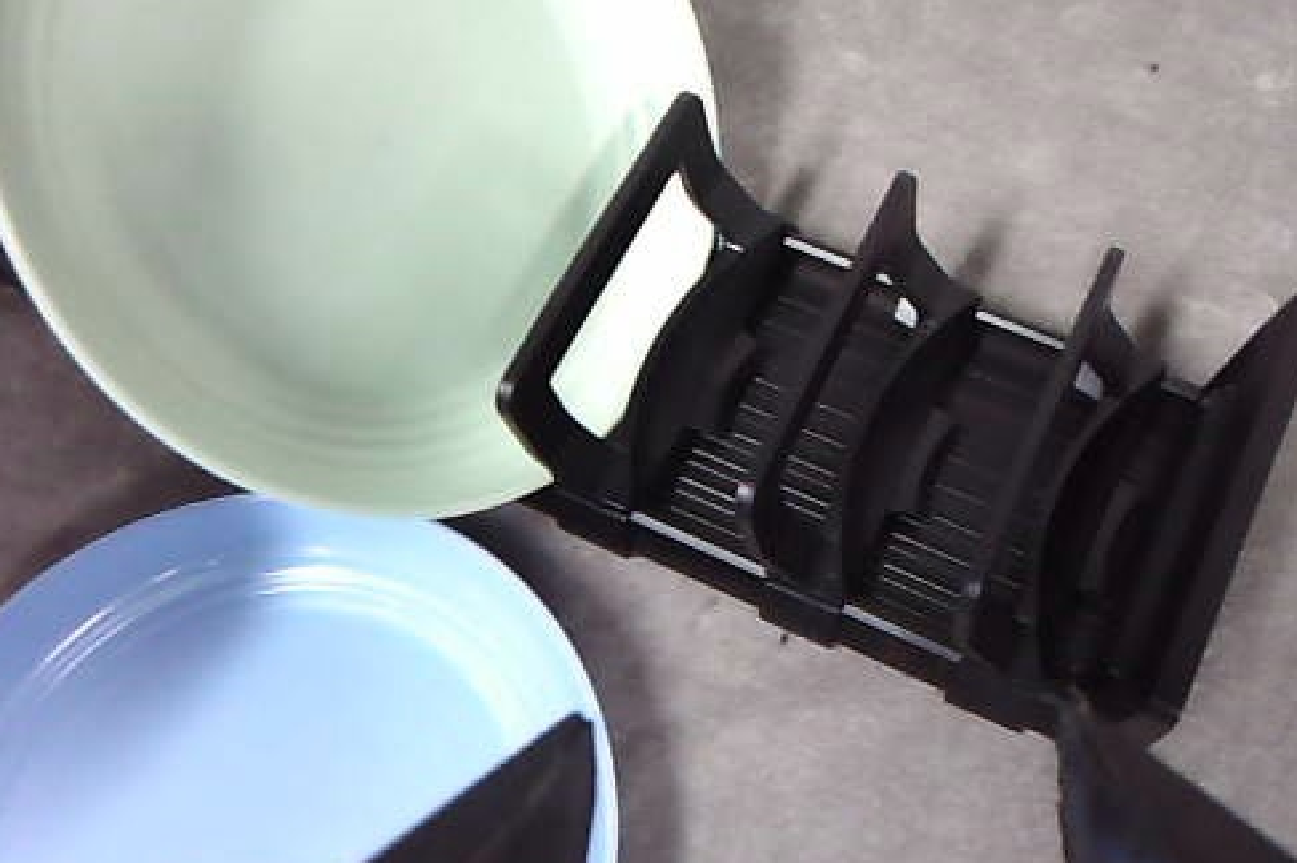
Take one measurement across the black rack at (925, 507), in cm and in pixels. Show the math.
Physical size ≈ 17.9 cm
Edge pixels: (558, 285), (1243, 537)
Size in the image = sqrt((1243 - 558)^2 + (537 - 285)^2) = 730 px
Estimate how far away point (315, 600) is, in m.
0.35
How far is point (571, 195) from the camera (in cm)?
36.5
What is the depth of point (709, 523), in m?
0.36
